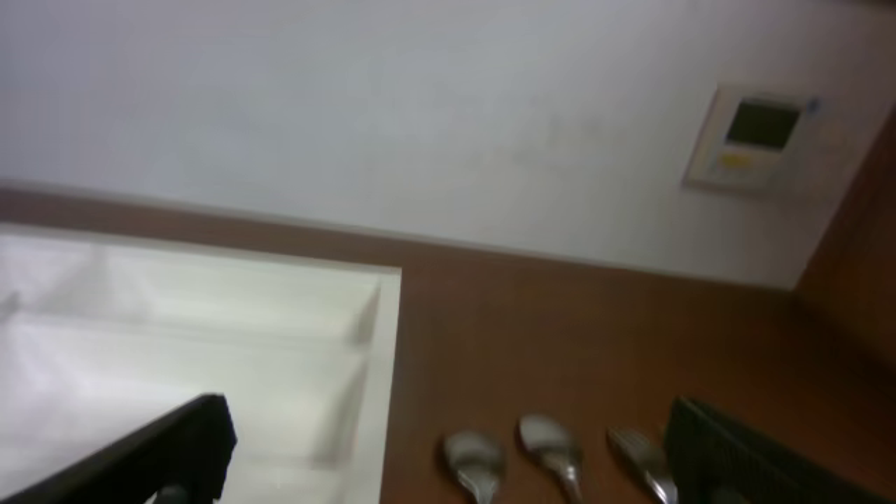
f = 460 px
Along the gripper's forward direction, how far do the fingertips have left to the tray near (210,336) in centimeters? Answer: about 19.2 centimetres
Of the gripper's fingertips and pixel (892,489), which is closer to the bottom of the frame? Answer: pixel (892,489)
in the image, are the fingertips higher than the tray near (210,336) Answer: no
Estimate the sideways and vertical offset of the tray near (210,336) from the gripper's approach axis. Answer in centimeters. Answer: 16.6 centimetres left / 11.7 centimetres down
